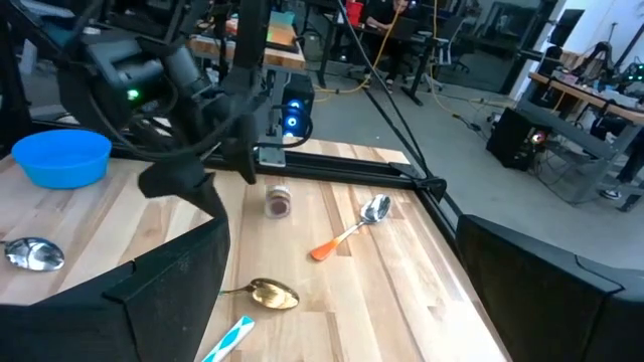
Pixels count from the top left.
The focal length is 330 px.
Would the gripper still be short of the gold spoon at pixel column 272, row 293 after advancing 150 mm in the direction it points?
yes

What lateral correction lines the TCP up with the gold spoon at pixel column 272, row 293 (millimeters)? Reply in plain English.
Maybe 69 mm to the left.

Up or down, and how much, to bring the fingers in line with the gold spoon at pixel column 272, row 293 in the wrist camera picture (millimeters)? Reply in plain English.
Looks like 210 mm down.

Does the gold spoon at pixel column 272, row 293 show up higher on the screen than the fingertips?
No.

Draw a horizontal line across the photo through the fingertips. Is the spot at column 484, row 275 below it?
Yes.

